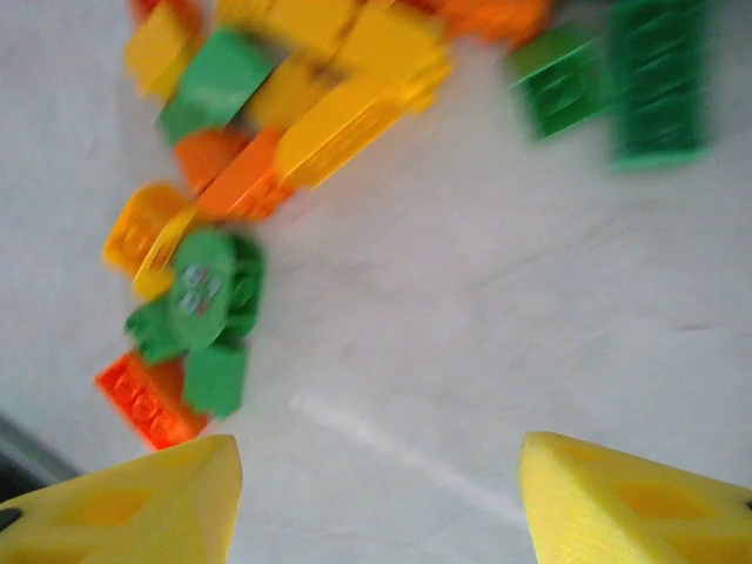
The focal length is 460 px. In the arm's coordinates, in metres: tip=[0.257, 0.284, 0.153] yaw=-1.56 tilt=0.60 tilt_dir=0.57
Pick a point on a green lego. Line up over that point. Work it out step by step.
Green lego: at (555, 69)
Where the gripper would land: (476, 366)
Offset right in the picture ≈ 0.039 m
Offset up in the picture ≈ 0.125 m
Picture right, in the arm's axes = (cos(yaw), sin(yaw)) = (cos(-1.56), sin(-1.56)) = (0.011, -1.000)
Picture up, in the arm's axes = (-sin(yaw), cos(yaw)) = (1.000, 0.011)
Move = offset right * picture right + offset up * picture up = 0.039 * (0.011, -1.000) + 0.125 * (1.000, 0.011) = (0.125, -0.038) m
Target = tip + move = (0.257, 0.284) + (0.125, -0.038) = (0.382, 0.246) m
Length of the move = sqrt(0.125^2 + (-0.038)^2) = 0.131 m
Already lined up (within 0.02 m)? 0.131 >= 0.02, so no
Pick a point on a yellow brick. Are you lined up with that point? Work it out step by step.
Yellow brick: at (350, 116)
Where the gripper would land: (476, 366)
Offset right in the picture ≈ -0.049 m
Offset up in the picture ≈ 0.118 m
Picture right, in the arm's axes = (cos(yaw), sin(yaw)) = (cos(-1.56), sin(-1.56)) = (0.011, -1.000)
Picture up, in the arm's axes = (-sin(yaw), cos(yaw)) = (1.000, 0.011)
Move = offset right * picture right + offset up * picture up = -0.049 * (0.011, -1.000) + 0.118 * (1.000, 0.011) = (0.117, 0.050) m
Target = tip + move = (0.257, 0.284) + (0.117, 0.050) = (0.374, 0.334) m
Length of the move = sqrt(0.117^2 + 0.050^2) = 0.127 m
Lined up (within 0.02 m)? 0.127 >= 0.02, so no
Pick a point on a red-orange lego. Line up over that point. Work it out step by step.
Red-orange lego: at (205, 153)
Where the gripper would land: (476, 366)
Offset right in the picture ≈ -0.138 m
Offset up in the picture ≈ 0.113 m
Picture right, in the arm's axes = (cos(yaw), sin(yaw)) = (cos(-1.56), sin(-1.56)) = (0.011, -1.000)
Picture up, in the arm's axes = (-sin(yaw), cos(yaw)) = (1.000, 0.011)
Move = offset right * picture right + offset up * picture up = -0.138 * (0.011, -1.000) + 0.113 * (1.000, 0.011) = (0.111, 0.139) m
Target = tip + move = (0.257, 0.284) + (0.111, 0.139) = (0.368, 0.423) m
Length of the move = sqrt(0.111^2 + 0.139^2) = 0.178 m
Already lined up (within 0.02 m)? 0.178 >= 0.02, so no
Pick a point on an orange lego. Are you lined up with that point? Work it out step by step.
Orange lego: at (145, 393)
Where the gripper would land: (476, 366)
Offset right in the picture ≈ -0.186 m
Offset up in the picture ≈ -0.019 m
Picture right, in the arm's axes = (cos(yaw), sin(yaw)) = (cos(-1.56), sin(-1.56)) = (0.011, -1.000)
Picture up, in the arm's axes = (-sin(yaw), cos(yaw)) = (1.000, 0.011)
Move = offset right * picture right + offset up * picture up = -0.186 * (0.011, -1.000) + (-0.019) * (1.000, 0.011) = (-0.021, 0.186) m
Target = tip + move = (0.257, 0.284) + (-0.021, 0.186) = (0.236, 0.470) m
Length of the move = sqrt((-0.021)^2 + 0.186^2) = 0.187 m
Lined up (within 0.02 m)? 0.187 >= 0.02, so no
